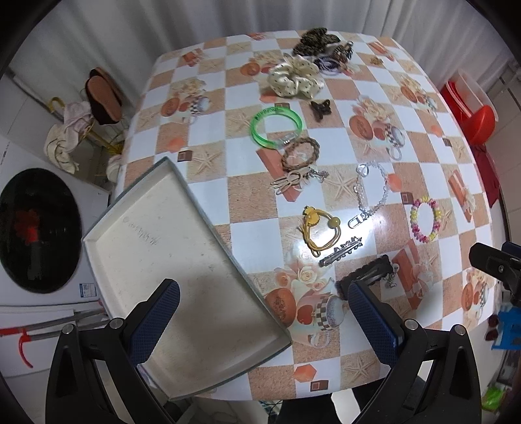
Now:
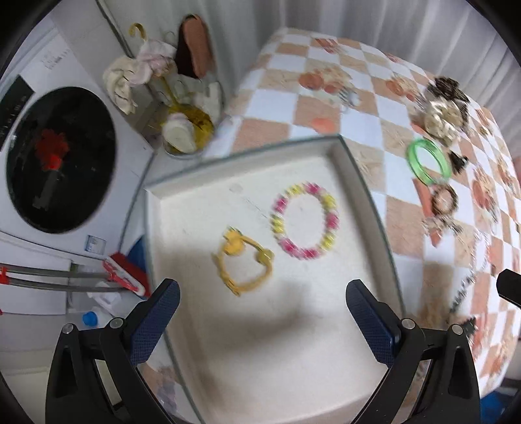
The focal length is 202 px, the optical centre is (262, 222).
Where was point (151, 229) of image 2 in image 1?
[93, 259]
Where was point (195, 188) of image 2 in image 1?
[110, 224]
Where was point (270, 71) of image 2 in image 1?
[143, 112]
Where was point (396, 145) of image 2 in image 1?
[240, 127]
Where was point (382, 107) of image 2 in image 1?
[230, 98]
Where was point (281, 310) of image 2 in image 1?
hidden
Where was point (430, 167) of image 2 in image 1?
[281, 129]
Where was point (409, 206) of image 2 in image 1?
[254, 176]
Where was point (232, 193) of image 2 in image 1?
[127, 220]
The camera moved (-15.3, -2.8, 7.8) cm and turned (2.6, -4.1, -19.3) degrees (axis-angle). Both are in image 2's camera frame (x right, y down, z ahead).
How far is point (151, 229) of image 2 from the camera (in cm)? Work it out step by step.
In image 1: (93, 259)
Lens distortion: too large to triangulate
Depth by eye ≈ 17.8 cm
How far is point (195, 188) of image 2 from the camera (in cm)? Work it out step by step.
In image 1: (110, 224)
Lens distortion: too large to triangulate
Depth by eye ≈ 20.8 cm
